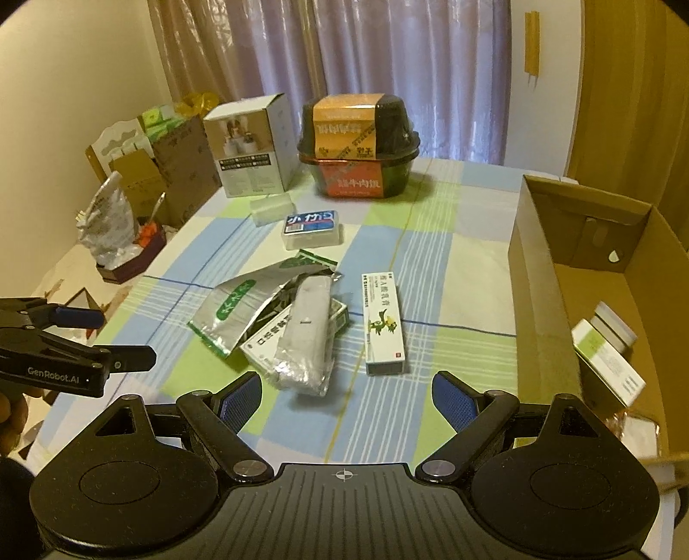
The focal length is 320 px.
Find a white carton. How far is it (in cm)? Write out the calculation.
Pixel: (381, 308)
Endpoints: (364, 324), (401, 322)
Span in the image = sqrt((401 - 364)**2 + (324 - 322)**2) = 37 px
Physical span ~ 3.9 cm
Distance from the camera = focal length * physical span / span in the image = 320 * 3.9 / 37 = 33.7 cm
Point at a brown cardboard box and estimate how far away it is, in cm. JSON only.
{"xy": [568, 232], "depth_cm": 34.9}
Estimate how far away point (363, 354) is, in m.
0.340
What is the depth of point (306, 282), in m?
0.370
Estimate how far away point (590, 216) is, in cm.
31.8
